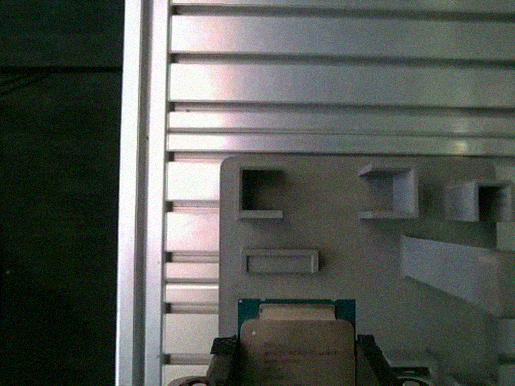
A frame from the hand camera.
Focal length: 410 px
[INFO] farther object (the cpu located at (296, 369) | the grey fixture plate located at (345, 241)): the grey fixture plate
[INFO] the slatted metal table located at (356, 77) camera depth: 33 centimetres
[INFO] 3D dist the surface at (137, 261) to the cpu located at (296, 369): 21 centimetres
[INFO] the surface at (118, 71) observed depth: 120 centimetres
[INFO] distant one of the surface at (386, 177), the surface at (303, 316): the surface at (386, 177)
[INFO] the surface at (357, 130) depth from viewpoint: 33 centimetres
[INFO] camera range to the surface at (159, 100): 33 centimetres
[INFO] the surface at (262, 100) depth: 33 centimetres
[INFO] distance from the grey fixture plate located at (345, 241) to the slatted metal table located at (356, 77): 13 centimetres
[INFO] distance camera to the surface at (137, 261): 32 centimetres
